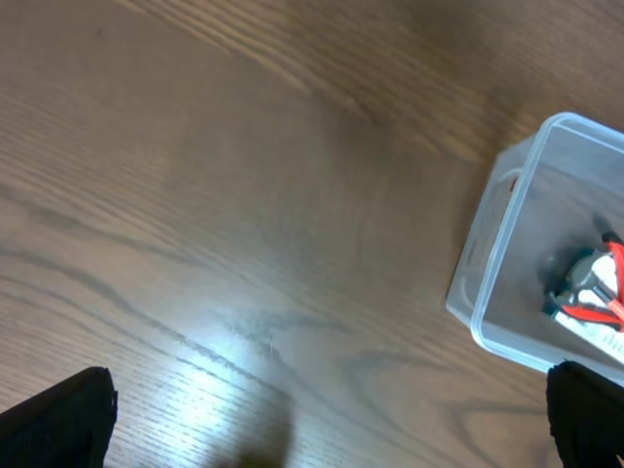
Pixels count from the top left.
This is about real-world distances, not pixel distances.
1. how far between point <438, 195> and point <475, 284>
104 millimeters
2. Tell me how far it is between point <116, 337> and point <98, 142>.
171 millimeters
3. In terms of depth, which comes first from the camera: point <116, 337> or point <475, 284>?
point <475, 284>
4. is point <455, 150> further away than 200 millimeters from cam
yes
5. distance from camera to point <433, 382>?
391 millimeters
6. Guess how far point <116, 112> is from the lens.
379 millimeters
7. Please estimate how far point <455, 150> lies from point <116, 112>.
306 millimeters
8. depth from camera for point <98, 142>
379 millimeters
